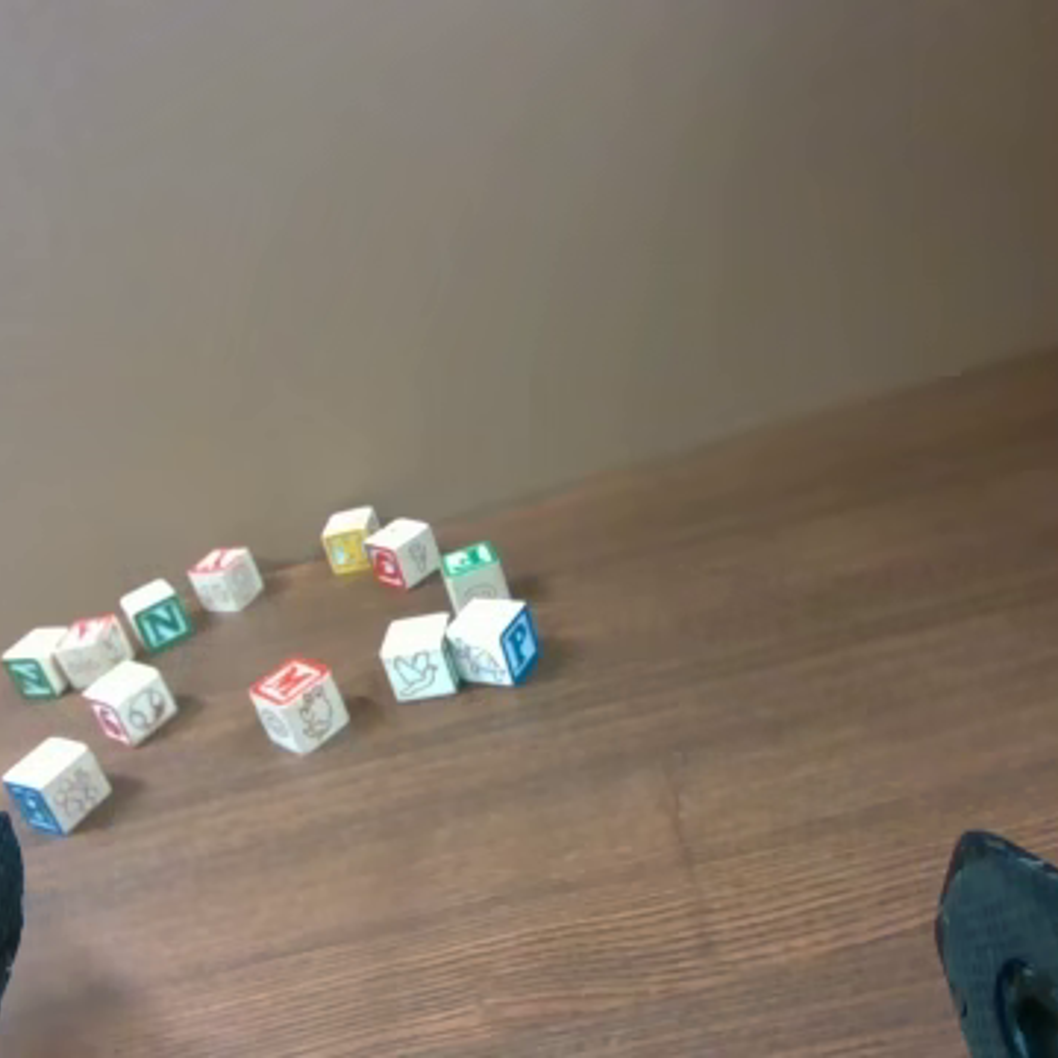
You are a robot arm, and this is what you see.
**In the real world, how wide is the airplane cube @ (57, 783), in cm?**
about 4cm

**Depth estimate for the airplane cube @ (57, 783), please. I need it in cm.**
about 43cm

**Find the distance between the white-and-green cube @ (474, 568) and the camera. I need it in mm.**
about 501mm

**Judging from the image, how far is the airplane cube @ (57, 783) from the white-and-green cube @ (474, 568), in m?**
about 0.22m

